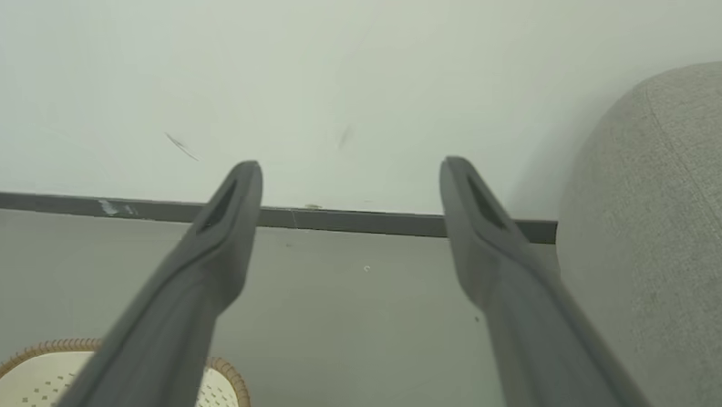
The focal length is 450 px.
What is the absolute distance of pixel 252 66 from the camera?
20.04 inches

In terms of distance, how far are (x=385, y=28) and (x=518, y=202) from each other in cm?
30.6

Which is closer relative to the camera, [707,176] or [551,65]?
[707,176]

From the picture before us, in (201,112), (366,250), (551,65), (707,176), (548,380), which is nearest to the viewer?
(548,380)

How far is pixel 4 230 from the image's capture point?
77.5 centimetres

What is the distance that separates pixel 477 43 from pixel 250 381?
47.2 centimetres

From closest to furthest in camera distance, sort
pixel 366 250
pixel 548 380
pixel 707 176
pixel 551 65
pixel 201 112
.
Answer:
pixel 548 380
pixel 707 176
pixel 551 65
pixel 201 112
pixel 366 250

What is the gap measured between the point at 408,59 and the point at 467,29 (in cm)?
6.8

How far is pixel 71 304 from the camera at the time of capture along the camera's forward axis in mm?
654

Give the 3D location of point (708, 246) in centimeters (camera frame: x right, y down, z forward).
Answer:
(19.7, 2.4, 26.5)

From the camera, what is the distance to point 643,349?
1.001ft

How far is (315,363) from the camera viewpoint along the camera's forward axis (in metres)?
0.574

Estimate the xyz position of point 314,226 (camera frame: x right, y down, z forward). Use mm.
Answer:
(-73, 36, 714)

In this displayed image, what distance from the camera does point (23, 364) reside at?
1.426 ft

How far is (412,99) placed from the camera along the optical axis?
0.515 m

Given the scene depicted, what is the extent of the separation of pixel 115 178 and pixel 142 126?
5.92 inches

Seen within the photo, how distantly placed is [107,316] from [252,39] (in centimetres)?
45.4

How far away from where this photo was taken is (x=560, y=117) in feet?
1.655

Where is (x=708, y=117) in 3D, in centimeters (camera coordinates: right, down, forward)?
(23.9, -5.9, 31.2)

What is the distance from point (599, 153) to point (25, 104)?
2.447 feet

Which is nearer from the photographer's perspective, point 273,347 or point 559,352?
point 559,352

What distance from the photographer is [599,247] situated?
0.380m

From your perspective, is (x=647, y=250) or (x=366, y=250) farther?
(x=366, y=250)
